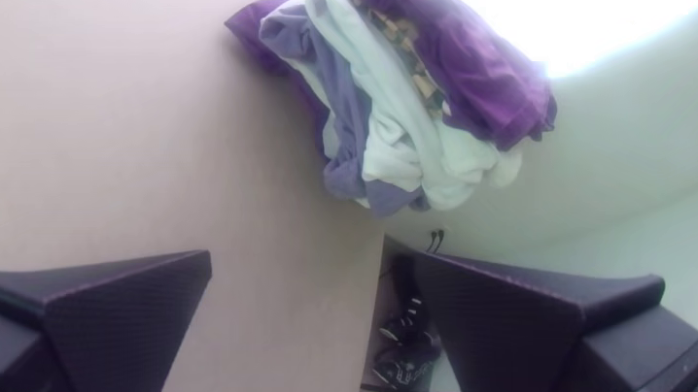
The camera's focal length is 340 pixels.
- nearer the camera? the surface at x=355, y=254 or the surface at x=320, y=0
- the surface at x=320, y=0
- Which is the far one, the surface at x=87, y=130 or the surface at x=44, y=192?
- the surface at x=87, y=130
- Compute the depth of the surface at x=467, y=186 in camera coordinates. Use cm. Roughly is fine.
- 33 cm
